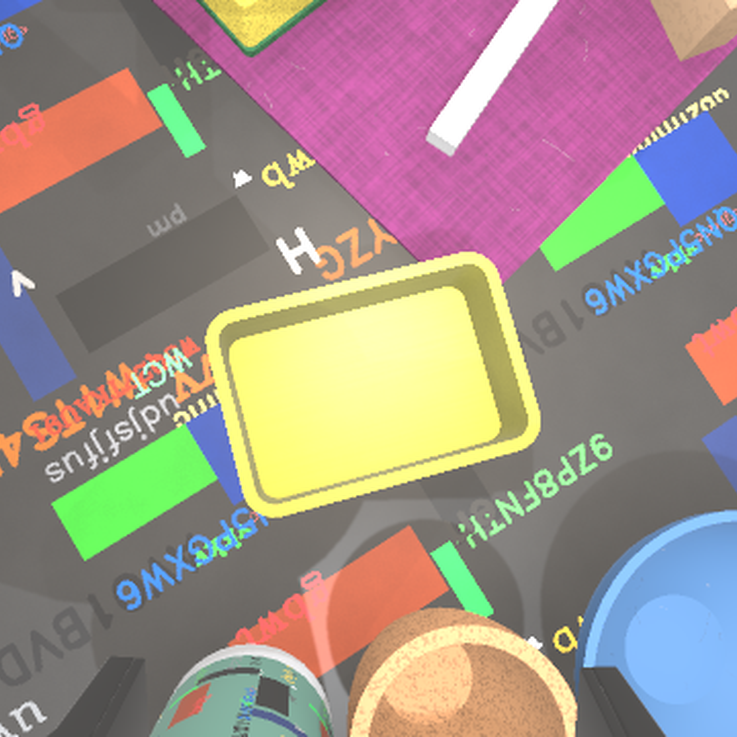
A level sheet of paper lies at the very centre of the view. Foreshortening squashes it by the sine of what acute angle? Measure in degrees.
around 81 deg
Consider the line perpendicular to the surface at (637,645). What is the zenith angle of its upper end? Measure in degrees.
around 0 deg
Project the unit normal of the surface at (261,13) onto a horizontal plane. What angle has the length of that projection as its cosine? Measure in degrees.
around 0 deg
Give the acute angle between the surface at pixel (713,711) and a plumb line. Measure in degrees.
around 52 deg
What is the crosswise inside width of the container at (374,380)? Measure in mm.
around 61 mm
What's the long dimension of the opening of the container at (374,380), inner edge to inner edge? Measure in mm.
around 93 mm
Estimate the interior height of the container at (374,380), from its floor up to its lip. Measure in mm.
around 34 mm
